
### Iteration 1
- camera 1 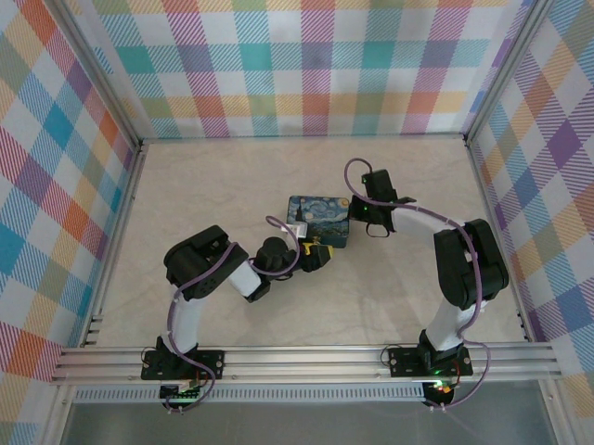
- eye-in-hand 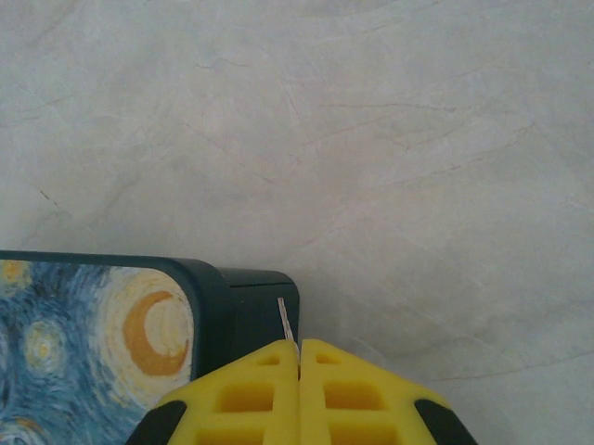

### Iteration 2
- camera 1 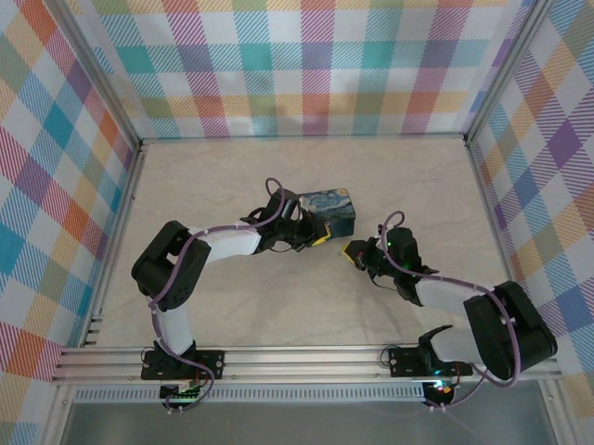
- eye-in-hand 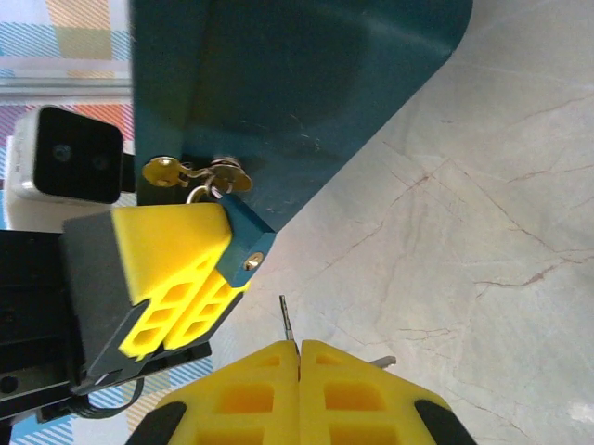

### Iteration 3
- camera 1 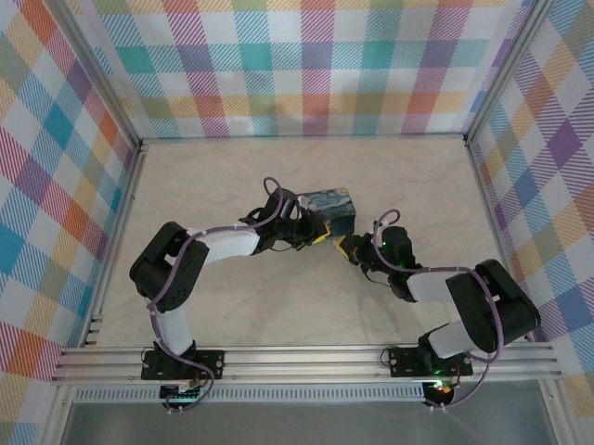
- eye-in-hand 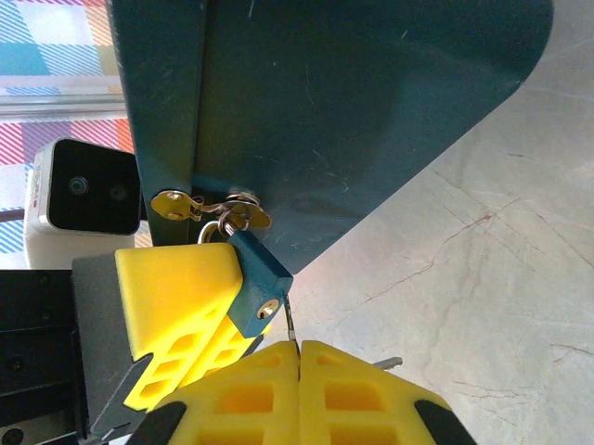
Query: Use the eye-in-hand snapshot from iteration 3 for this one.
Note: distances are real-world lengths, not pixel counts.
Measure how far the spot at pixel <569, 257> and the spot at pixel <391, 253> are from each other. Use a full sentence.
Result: A straight line from the spot at pixel <569, 257> to the spot at pixel <391, 253> would be 0.086 metres long.
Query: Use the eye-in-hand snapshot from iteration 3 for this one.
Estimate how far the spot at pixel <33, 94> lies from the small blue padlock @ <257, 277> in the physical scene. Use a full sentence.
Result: The real-world distance between the small blue padlock @ <257, 277> and the spot at pixel <33, 94> is approximately 0.838 metres.
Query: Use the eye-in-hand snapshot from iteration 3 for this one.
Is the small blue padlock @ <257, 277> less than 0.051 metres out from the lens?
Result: No
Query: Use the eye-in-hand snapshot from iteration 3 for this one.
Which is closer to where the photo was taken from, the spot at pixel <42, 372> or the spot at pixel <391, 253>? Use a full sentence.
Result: From the camera's viewpoint, the closer of the spot at pixel <42, 372> and the spot at pixel <391, 253> is the spot at pixel <42, 372>.
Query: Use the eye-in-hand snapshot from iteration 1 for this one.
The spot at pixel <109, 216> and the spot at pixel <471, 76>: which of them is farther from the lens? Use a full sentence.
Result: Of the spot at pixel <109, 216> and the spot at pixel <471, 76>, the more remote from the camera is the spot at pixel <109, 216>.
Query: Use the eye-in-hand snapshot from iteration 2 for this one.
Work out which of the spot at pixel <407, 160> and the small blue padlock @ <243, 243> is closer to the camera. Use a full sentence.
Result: Between the spot at pixel <407, 160> and the small blue padlock @ <243, 243>, the one more in the foreground is the small blue padlock @ <243, 243>.
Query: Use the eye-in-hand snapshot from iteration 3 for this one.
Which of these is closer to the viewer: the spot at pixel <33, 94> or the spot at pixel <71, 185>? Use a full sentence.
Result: Of the spot at pixel <33, 94> and the spot at pixel <71, 185>, nearest the camera position is the spot at pixel <71, 185>.
